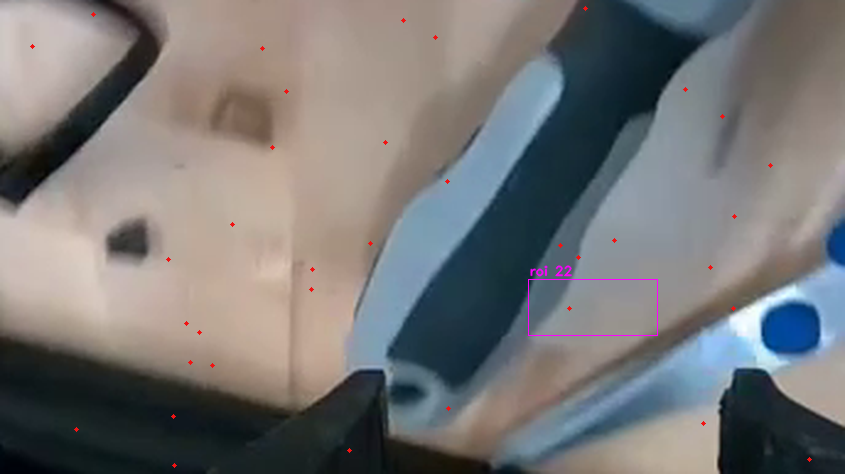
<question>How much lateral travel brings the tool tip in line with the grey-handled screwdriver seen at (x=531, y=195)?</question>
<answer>left 0.4cm</answer>
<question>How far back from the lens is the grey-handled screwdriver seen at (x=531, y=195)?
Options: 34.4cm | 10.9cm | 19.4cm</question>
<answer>10.9cm</answer>
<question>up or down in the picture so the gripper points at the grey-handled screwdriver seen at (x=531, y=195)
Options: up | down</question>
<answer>up</answer>
